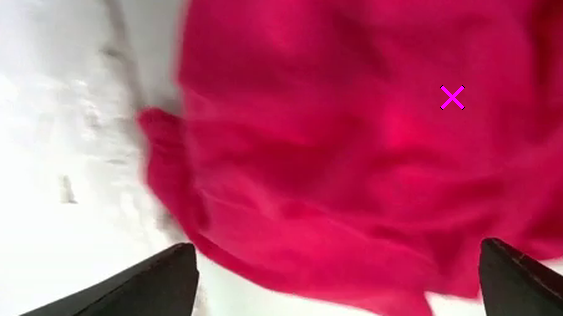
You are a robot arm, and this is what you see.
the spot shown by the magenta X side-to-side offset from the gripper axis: Right: 2.0 inches.
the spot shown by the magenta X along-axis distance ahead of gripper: 3.7 inches.
